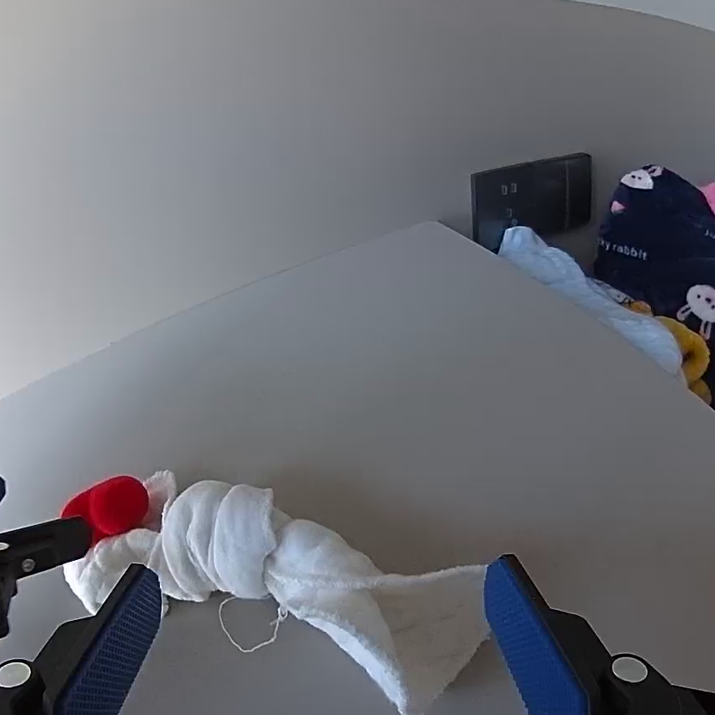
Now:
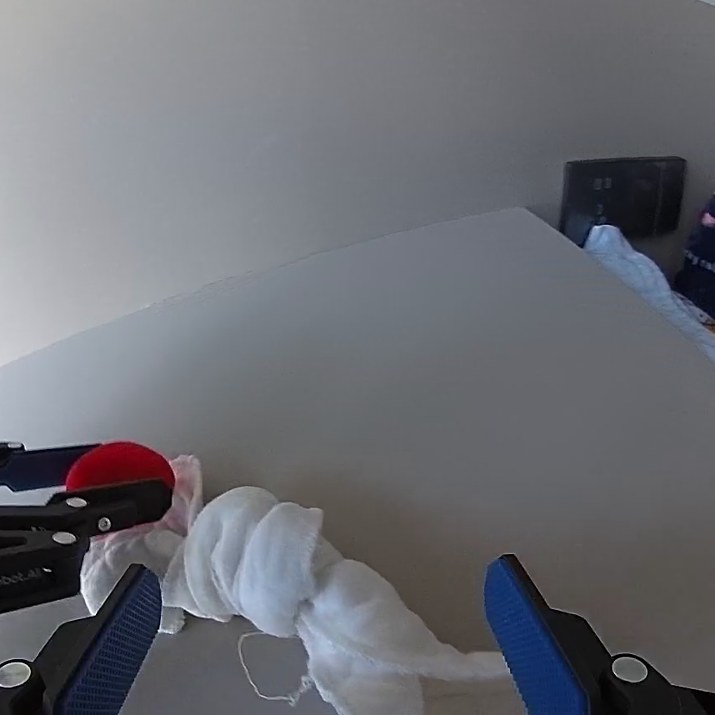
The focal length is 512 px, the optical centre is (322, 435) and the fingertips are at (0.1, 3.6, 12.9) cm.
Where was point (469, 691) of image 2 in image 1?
[420, 617]
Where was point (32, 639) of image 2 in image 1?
[31, 640]
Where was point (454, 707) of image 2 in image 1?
[412, 636]
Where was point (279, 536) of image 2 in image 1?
[241, 508]
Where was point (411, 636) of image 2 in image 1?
[360, 565]
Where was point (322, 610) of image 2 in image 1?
[284, 560]
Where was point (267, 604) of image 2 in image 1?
[238, 562]
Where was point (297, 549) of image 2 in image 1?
[257, 515]
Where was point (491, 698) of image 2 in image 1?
[441, 622]
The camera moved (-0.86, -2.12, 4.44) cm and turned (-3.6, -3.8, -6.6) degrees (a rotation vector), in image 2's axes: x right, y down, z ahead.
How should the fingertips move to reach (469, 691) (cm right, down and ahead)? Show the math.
In image 1: (420, 617)
Lens distortion: too large to triangulate
Depth by eye: about 14.4 cm
Right of the camera: about 4.7 cm
Down from the camera: about 8.2 cm
From the fingertips = (right, down, depth) - fingertips = (4.7, 8.2, 14.4) - (0.1, 3.6, 12.9) = (4.6, 4.6, 1.5) cm
Between the fingers? no
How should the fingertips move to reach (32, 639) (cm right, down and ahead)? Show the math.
In image 1: (31, 640)
Lens distortion: too large to triangulate
Depth by eye: about 19.4 cm
Right of the camera: about -13.3 cm
Down from the camera: about 9.4 cm
From the fingertips = (right, down, depth) - fingertips = (-13.3, 9.4, 19.4) - (0.1, 3.6, 12.9) = (-13.4, 5.8, 6.5) cm
Between the fingers? no
